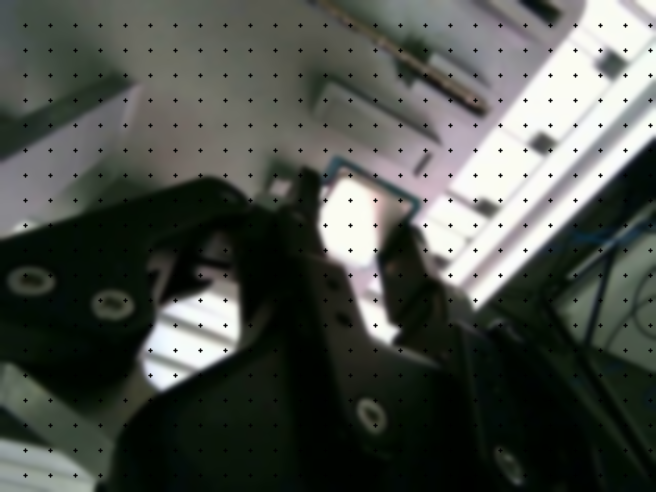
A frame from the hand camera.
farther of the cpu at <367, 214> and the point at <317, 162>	the point at <317, 162>
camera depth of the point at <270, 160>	188 mm
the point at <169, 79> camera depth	168 mm
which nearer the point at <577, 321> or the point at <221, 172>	the point at <221, 172>
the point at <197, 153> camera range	186 mm
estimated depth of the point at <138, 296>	71 mm
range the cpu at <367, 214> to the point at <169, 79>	101 mm
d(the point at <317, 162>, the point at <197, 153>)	55 mm
